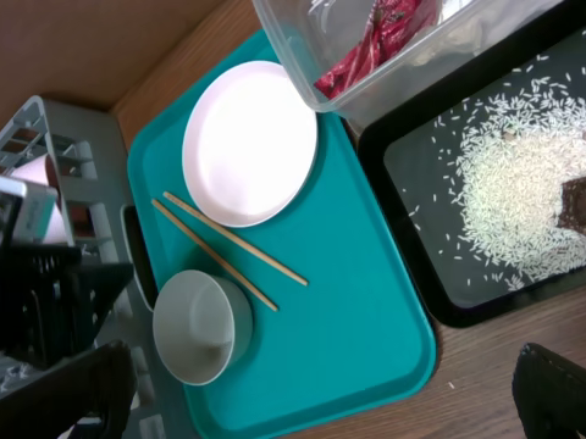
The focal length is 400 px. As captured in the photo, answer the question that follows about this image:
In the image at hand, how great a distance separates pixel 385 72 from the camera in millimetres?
278

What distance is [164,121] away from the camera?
0.537m

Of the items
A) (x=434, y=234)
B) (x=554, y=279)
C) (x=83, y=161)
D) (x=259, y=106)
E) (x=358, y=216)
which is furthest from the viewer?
(x=83, y=161)

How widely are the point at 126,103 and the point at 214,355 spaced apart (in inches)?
15.30

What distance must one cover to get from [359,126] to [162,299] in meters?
0.288

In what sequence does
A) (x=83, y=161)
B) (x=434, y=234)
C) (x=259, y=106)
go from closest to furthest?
(x=434, y=234) → (x=259, y=106) → (x=83, y=161)

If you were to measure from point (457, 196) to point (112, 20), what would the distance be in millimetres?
443

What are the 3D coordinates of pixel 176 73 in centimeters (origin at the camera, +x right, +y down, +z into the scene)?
(-15.7, -19.8, 54.7)

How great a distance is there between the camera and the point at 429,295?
332mm

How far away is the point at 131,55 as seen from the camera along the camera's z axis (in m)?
0.539

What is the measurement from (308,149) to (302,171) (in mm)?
24

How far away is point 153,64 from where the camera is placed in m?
0.563

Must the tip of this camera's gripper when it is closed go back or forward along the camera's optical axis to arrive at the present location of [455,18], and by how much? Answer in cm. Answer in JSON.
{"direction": "forward", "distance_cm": 15.8}

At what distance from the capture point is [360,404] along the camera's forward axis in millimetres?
361

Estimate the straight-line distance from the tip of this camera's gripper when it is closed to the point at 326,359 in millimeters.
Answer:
317

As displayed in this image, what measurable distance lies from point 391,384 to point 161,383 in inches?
10.21

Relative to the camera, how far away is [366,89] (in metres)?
0.292

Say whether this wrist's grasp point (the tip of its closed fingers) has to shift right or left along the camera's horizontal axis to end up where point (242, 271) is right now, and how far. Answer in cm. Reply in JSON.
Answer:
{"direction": "left", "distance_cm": 6.4}

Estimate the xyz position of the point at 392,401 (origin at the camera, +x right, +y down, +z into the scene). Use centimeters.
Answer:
(8.8, 16.0, 34.2)

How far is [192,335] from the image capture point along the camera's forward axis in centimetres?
47.3

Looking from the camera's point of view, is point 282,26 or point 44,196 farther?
point 282,26

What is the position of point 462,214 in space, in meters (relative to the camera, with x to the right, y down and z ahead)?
(0.146, -0.005, 0.332)

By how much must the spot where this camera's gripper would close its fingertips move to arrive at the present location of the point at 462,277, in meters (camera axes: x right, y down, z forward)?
(0.138, 0.015, 0.235)

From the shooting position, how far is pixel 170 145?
0.537 metres

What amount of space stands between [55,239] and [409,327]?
1.387 feet

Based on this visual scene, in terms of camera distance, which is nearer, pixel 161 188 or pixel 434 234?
pixel 434 234

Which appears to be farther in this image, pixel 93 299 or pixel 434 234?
pixel 434 234
